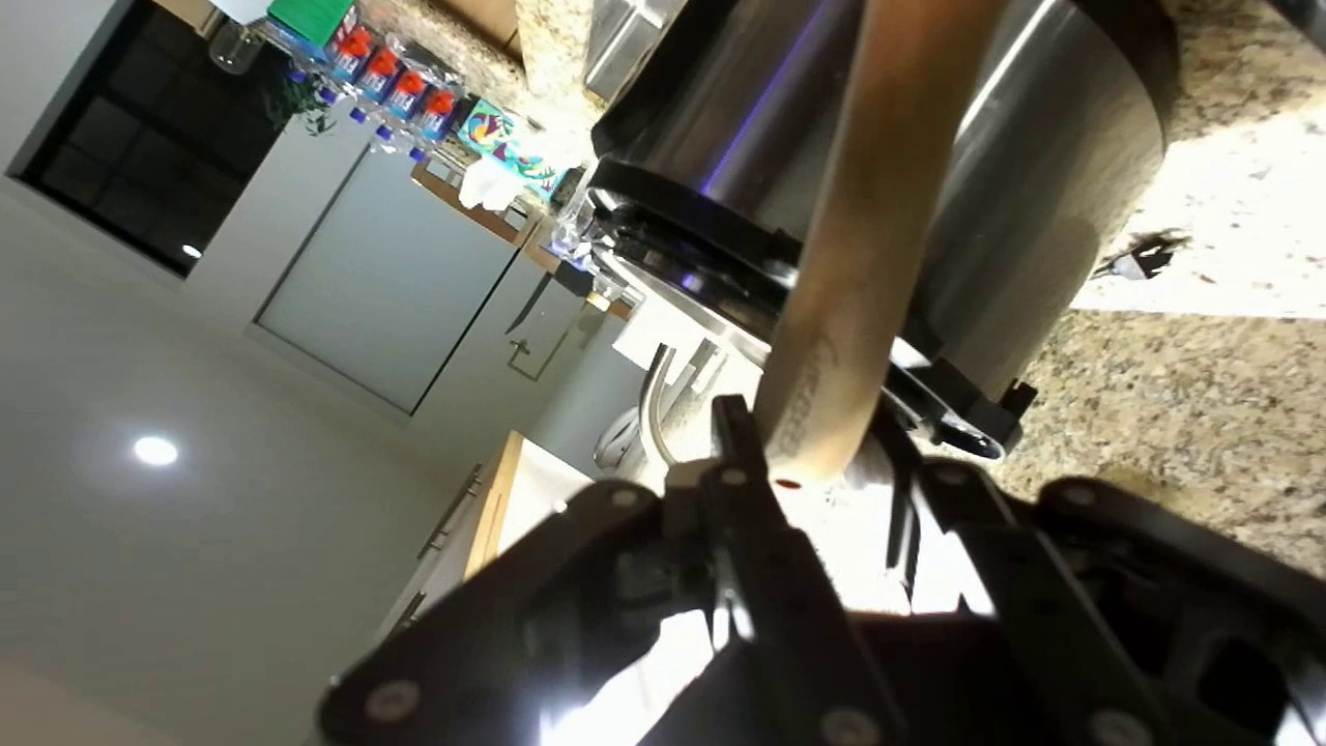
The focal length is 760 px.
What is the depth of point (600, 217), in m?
0.383
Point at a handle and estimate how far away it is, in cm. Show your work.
Position in the image: (870, 237)
Edges: (812, 218), (924, 254)
Size in pixels = √((924 − 812)² + (254 − 218)²) = 118 px
True size ≈ 2.2 cm
Distance from the camera = focal length × true size ÷ size in pixels = 760 × 2.2 ÷ 118 = 14.2 cm
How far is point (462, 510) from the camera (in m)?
1.452
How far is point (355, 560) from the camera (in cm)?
483.2
